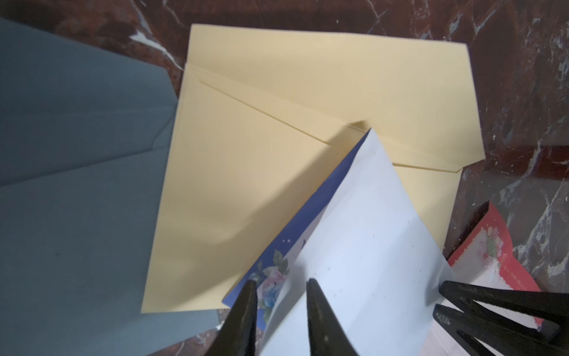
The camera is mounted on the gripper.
Query: Tell me the distance between the camera and pixel (x=370, y=302).
A. 0.488 m
B. 0.260 m
C. 0.074 m
D. 0.138 m
Result: D.
Query: How far into the scene is pixel (x=188, y=203), counting from the camera?
A. 0.046 m
B. 0.021 m
C. 0.098 m
D. 0.209 m
Result: C.
Query: Please tell me the depth of pixel (x=462, y=152) as seen from the camera.
A. 0.353 m
B. 1.544 m
C. 0.738 m
D. 0.169 m
Result: D.
Query: camera to pixel (x=448, y=101) longer than camera to pixel (x=501, y=52)?
A. Yes
B. No
Result: B.
